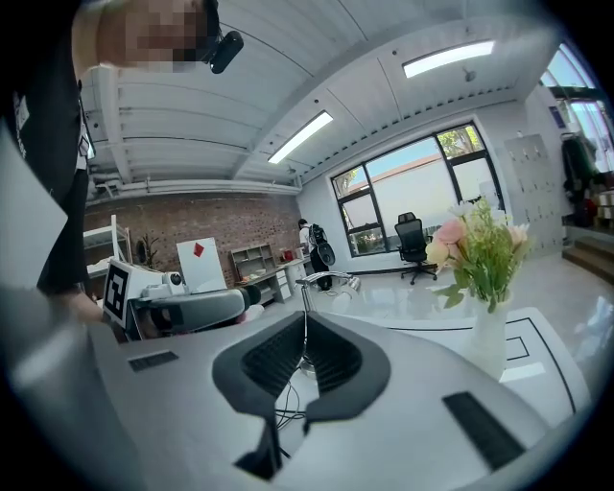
Query: the depth at the point at x=420, y=241? Tell me briefly.
Result: 2.25m from the camera.
Query: Please estimate how far the point at x=360, y=176 lies from the point at x=385, y=206. Tell me briefly.
Result: Just about 0.91m.
Query: Please determine how far apart the point at x=353, y=203 and the point at x=178, y=235 are. Tell me briefly.
Result: Around 3.66m, point to point.
Query: Of the two, the point at x=178, y=235 and the point at x=385, y=206, which is closest to the camera? Tell me briefly.
Result: The point at x=178, y=235, I think.
Query: what is distance of the point at x=360, y=176 to the camera
Answer in a sentence.
Result: It's roughly 3.14m from the lens.
Query: What's the camera-distance offset of the point at x=353, y=203 beyond the point at x=406, y=122? Tell me briefly.
Result: Looks like 1.42m.
